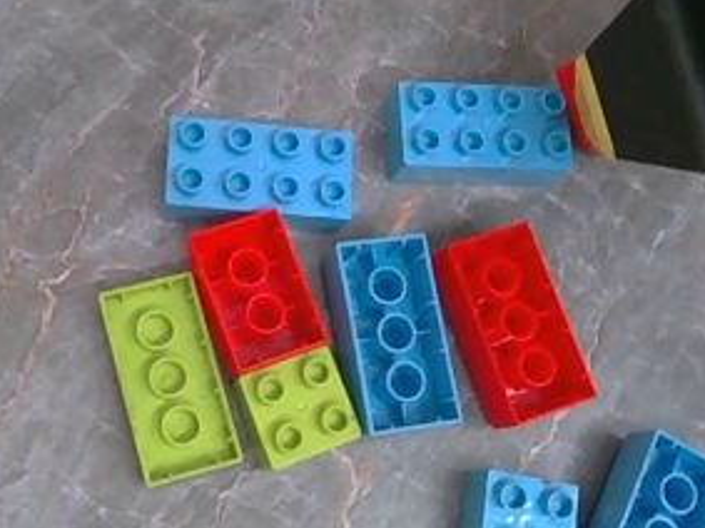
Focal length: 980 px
<question>Determine whether the green brick at (173,392) is narrower than 2 inches.</question>
<answer>Yes</answer>
<question>What's the end-to-end length of the green brick at (173,392)? Answer in a sentence.</question>
<answer>The estimate for the length of the green brick at (173,392) is 2.5 inches.</answer>
<question>The blue brick at (666,496) — depth? Answer in a sentence.</question>
<answer>Judging by eye, the blue brick at (666,496) is 13.0 inches from the camera.</answer>
<question>Let me check the distance from the green brick at (173,392) to the blue brick at (666,496). Answer in a sentence.</question>
<answer>The vector from the green brick at (173,392) to the blue brick at (666,496) has a length of 6.7 inches.</answer>
